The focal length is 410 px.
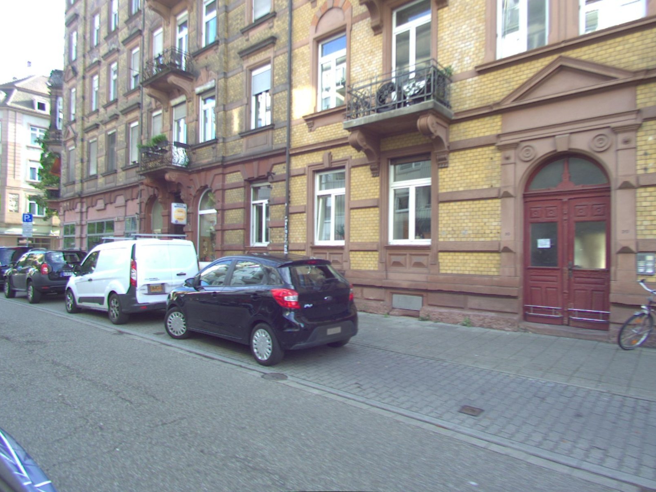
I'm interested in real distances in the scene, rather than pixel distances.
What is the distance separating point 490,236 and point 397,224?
269cm

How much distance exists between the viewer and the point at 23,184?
137 feet

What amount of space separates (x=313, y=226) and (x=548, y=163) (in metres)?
6.08

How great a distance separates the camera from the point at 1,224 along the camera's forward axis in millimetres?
40605

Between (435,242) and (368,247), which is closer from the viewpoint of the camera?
(435,242)

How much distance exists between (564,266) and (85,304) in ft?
34.6

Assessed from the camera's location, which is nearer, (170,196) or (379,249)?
(379,249)

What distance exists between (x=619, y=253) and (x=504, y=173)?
2.45 meters

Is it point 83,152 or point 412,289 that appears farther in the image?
point 83,152

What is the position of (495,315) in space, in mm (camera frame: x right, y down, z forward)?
(3362, 1347, 8153)

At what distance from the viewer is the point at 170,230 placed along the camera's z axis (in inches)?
656

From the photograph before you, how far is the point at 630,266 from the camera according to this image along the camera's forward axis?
6.75m

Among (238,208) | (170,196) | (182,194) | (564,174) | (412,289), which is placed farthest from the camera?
(170,196)

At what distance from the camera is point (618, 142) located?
6.91m

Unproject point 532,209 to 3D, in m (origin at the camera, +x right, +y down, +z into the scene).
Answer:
(4.06, -0.70, 8.06)

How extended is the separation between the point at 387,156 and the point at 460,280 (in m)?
3.44

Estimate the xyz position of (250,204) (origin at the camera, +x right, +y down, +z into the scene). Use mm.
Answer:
(-2595, -1369, 13807)

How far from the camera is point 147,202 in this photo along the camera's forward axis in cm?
1780

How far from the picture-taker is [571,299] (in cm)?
758

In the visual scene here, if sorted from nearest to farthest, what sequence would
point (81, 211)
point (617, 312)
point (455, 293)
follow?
point (617, 312) < point (455, 293) < point (81, 211)

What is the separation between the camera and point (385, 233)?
9.98 m

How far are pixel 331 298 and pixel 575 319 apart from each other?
4871mm

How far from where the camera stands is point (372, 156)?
33.2 feet
